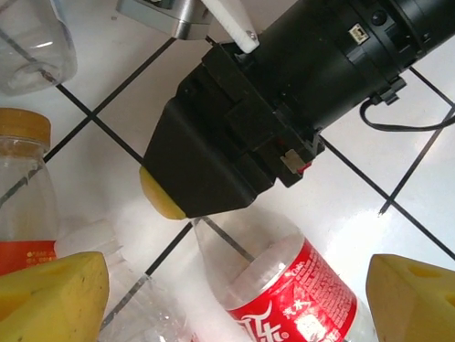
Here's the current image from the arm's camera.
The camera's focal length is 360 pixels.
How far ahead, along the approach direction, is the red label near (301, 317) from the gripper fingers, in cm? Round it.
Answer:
approximately 5 centimeters
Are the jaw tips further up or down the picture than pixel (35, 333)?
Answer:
up
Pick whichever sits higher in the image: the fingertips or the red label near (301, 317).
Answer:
the fingertips
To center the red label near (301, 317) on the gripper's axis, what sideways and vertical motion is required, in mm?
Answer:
33 millimeters to the right and 88 millimeters down
